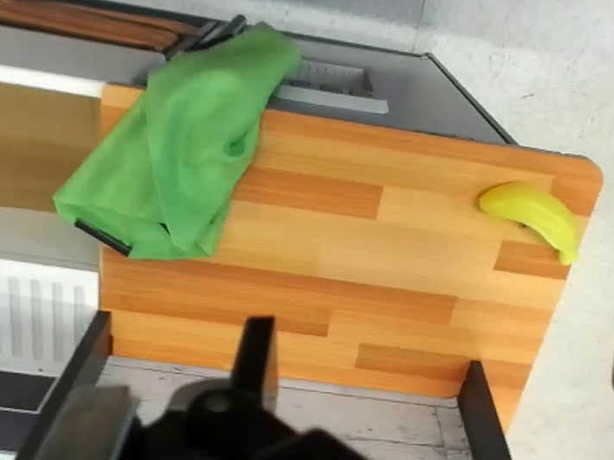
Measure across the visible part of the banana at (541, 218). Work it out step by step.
True size ≈ 8.3 cm
Edge pixels: (494, 187), (578, 243)
Size in the image = √((578 − 494)² + (243 − 187)²) = 101 px
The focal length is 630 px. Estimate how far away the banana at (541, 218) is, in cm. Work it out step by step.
Depth = focal length × true size ÷ size in the image = 630 × 8.3 ÷ 101 = 51.8 cm
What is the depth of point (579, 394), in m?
1.51
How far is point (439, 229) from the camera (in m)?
0.53
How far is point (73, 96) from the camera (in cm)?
55.3
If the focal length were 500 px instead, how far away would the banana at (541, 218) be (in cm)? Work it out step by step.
Depth = focal length × true size ÷ size in the image = 500 × 8.3 ÷ 101 = 41.1 cm
